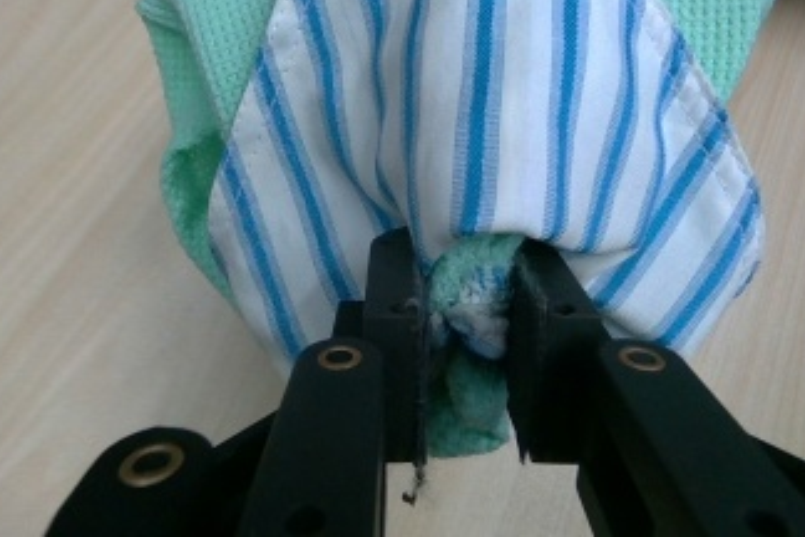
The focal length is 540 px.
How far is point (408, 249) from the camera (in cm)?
9.5
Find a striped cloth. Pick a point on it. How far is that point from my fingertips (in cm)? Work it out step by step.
Where the fingertips would meet: at (458, 269), depth: about 11.2 cm
Striped cloth: at (478, 98), depth: about 8.2 cm
Ahead = object depth - fingertip depth = 8.2 - 11.2 = -3.0 cm
Right of the fingertips: about 0.0 cm
Down from the fingertips: about -2.8 cm
Straight-line distance = sqrt(ahead^2 + right^2 + down^2) = sqrt((-3.0)^2 + 0.0^2 + (-2.8)^2) = 4.1 cm
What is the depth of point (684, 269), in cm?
9.4
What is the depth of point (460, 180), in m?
0.082
